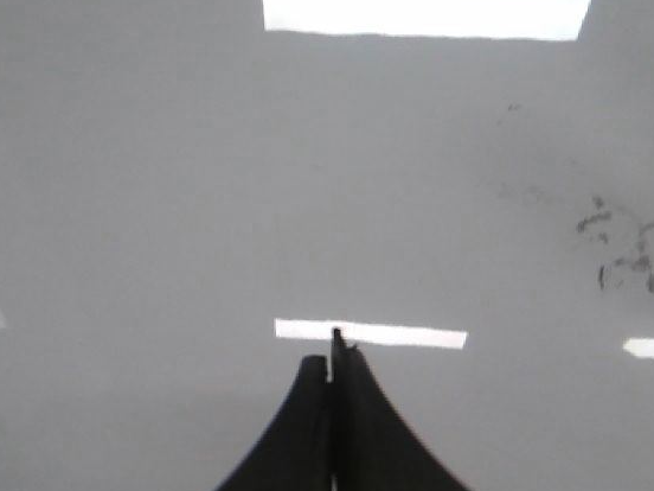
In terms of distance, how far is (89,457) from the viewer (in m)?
0.341

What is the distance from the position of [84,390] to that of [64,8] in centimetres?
25.2

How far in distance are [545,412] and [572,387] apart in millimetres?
22

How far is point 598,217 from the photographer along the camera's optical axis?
370mm

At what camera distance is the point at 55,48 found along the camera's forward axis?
0.389 metres

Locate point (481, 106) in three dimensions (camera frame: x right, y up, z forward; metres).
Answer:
(0.101, 0.091, 0.383)

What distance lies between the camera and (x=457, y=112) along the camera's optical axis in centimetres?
38.3

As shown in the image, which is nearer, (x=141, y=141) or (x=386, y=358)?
(x=386, y=358)

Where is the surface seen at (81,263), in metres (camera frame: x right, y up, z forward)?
(-0.152, -0.011, 0.363)

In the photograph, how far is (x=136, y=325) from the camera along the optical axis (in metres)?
0.355

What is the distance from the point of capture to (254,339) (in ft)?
1.161

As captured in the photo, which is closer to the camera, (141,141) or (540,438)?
(540,438)

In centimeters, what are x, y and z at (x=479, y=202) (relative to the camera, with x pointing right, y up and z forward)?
(9.7, 2.7, 37.1)

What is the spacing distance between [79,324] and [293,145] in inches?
6.76

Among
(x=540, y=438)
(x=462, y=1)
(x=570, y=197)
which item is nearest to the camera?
(x=540, y=438)

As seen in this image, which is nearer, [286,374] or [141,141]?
[286,374]

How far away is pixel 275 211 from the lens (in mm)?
369

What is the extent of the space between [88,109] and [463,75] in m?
0.248

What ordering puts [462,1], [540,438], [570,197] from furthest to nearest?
1. [462,1]
2. [570,197]
3. [540,438]

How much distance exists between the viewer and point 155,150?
0.377m

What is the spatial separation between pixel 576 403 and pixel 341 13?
289 mm

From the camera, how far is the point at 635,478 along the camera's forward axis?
1.118 ft

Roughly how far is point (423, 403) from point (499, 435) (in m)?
0.047
